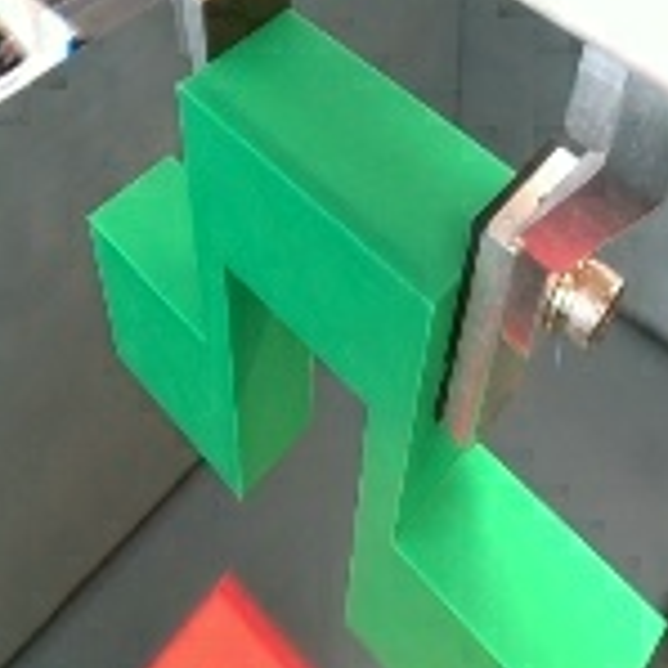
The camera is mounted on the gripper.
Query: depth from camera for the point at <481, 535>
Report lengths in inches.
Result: 6.5 in
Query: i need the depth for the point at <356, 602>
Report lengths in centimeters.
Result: 18.9 cm
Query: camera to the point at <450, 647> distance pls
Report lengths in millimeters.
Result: 161 mm
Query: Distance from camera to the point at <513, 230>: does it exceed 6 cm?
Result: Yes
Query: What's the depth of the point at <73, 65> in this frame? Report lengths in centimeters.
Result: 43.0 cm
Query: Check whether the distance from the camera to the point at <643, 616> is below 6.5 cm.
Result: No
